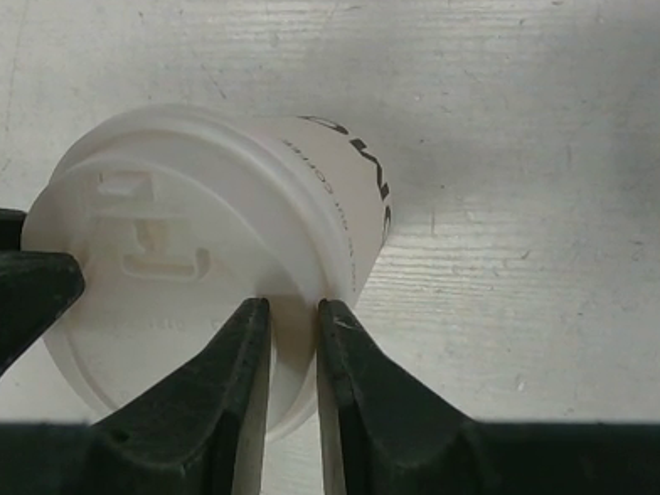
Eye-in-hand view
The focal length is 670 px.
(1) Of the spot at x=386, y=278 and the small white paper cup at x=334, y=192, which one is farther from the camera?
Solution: spot at x=386, y=278
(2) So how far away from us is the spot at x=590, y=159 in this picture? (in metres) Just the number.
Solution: 0.229
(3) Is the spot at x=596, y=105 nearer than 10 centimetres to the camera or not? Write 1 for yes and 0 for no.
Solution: 0
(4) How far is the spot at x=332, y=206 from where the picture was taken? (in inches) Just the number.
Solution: 6.3
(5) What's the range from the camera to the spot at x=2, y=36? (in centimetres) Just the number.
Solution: 28.6
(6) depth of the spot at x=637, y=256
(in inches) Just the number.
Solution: 9.2
